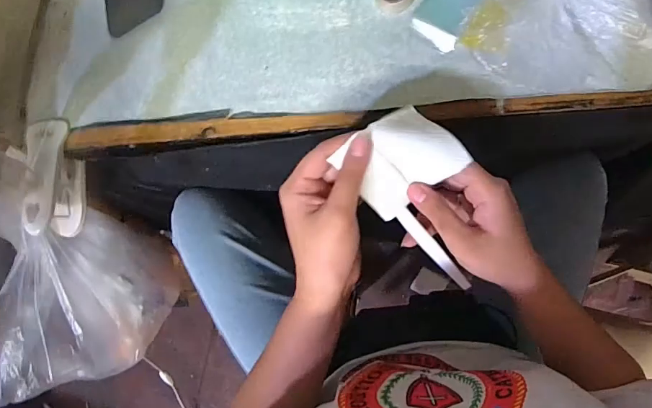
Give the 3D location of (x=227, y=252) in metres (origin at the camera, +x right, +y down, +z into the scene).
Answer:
(-0.132, 0.066, 0.576)

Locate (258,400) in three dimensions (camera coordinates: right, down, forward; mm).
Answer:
(-71, 177, 375)

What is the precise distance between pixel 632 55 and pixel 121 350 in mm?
807

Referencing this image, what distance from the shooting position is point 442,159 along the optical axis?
334mm

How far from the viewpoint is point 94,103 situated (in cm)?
47.2

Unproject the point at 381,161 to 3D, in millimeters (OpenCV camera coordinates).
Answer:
(43, -33, 340)

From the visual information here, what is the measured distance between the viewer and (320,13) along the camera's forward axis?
436 millimetres

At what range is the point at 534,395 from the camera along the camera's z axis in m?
0.282

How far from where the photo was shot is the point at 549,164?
538mm

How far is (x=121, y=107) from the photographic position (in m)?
0.468

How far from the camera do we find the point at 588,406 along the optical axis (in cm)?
25.9

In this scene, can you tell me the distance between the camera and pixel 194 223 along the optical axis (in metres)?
0.600

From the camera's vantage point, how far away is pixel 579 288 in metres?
0.550
